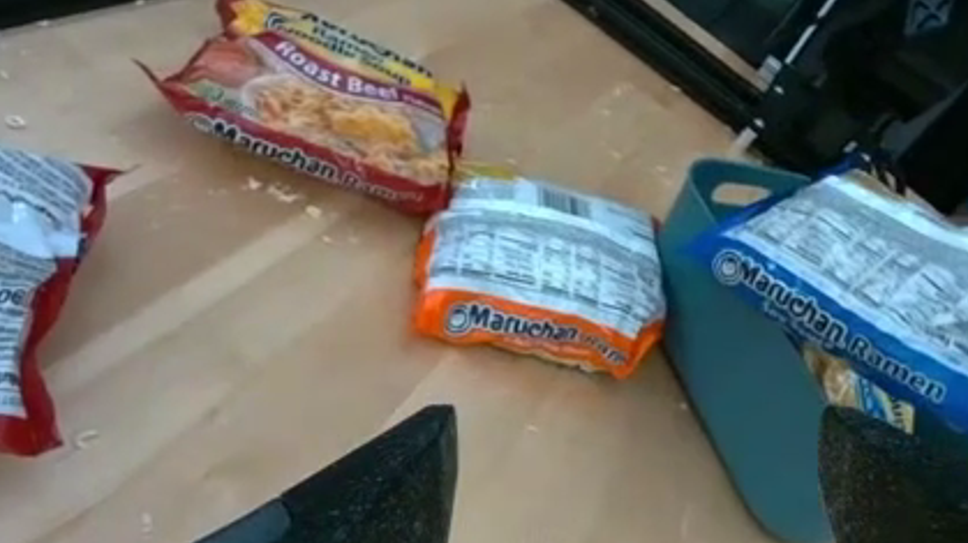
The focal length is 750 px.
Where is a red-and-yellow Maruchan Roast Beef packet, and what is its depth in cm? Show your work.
Location: (356, 130)
Endpoints: (183, 67), (456, 160)
Size in the image = √((456 − 183)² + (160 − 67)²) = 288 px
True size ≈ 12.8 cm
Distance = focal length × true size / size in the image = 750 × 12.8 / 288 = 33.3 cm
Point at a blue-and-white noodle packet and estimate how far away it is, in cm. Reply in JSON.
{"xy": [885, 287], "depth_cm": 30.8}
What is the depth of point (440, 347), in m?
0.339
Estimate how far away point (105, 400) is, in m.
0.250
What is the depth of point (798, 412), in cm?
33.6
